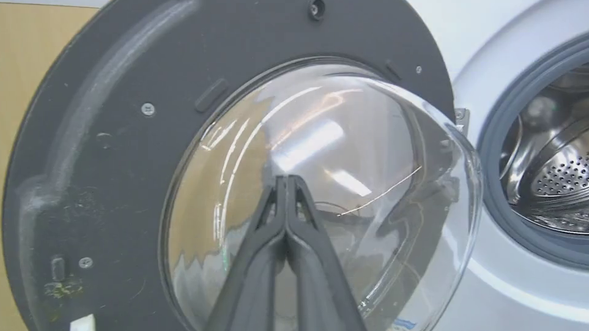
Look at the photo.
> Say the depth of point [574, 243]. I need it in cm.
43.8
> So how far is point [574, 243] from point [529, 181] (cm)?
33.1
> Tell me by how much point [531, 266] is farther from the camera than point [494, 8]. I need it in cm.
9.1
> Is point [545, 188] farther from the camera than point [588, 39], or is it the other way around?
point [545, 188]
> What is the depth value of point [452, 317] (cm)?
52.1
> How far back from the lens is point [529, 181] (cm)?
72.2
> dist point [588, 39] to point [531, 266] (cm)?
32.9
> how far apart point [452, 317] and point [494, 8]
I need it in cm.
49.2
